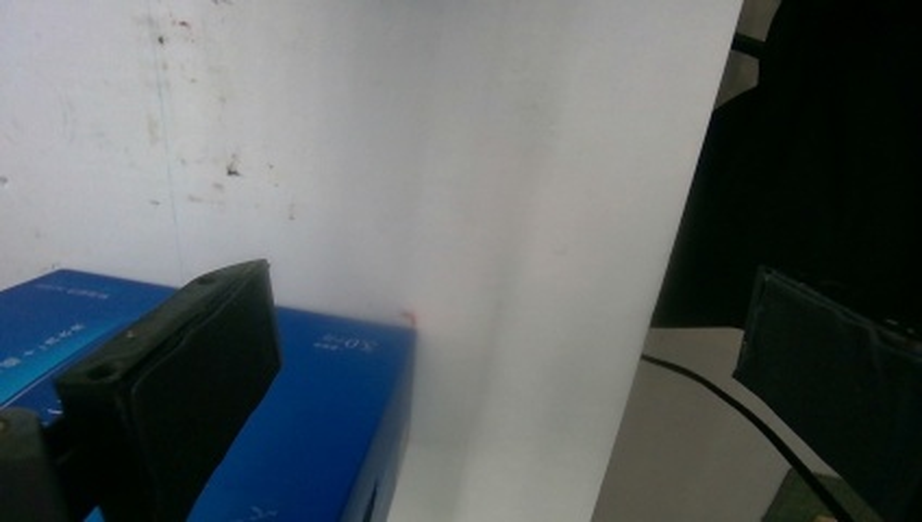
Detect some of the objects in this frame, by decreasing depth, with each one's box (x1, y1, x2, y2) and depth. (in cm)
- black cable: [731, 33, 765, 59]; 67.6 cm
- black cloth: [652, 0, 922, 328]; 34.7 cm
- blue box: [0, 270, 415, 522]; 20.6 cm

